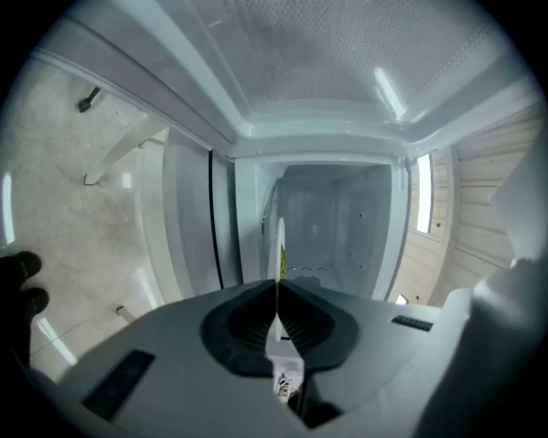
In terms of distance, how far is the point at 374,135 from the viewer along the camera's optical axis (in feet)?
0.29

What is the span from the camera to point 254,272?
0.587 feet

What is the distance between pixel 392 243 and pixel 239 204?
0.709 ft

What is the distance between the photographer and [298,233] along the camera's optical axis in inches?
16.54

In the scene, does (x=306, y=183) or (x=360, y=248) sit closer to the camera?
(x=360, y=248)

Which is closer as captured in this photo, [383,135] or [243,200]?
[383,135]

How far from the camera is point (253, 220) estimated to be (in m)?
0.17

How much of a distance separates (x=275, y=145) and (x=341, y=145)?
0.07 m

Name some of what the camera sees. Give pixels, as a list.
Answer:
- plate (280, 249)

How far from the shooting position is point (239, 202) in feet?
0.54

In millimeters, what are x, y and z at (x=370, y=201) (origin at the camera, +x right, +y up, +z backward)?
(164, 25, -193)

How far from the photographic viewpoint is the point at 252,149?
0.13 meters

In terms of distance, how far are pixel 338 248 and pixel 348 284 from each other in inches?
4.79

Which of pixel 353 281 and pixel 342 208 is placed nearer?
pixel 353 281

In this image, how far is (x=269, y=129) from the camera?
0.336 feet

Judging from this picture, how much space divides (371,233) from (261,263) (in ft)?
0.62

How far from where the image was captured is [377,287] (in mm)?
152

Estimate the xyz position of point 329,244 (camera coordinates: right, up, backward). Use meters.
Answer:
(0.180, -0.095, -0.406)
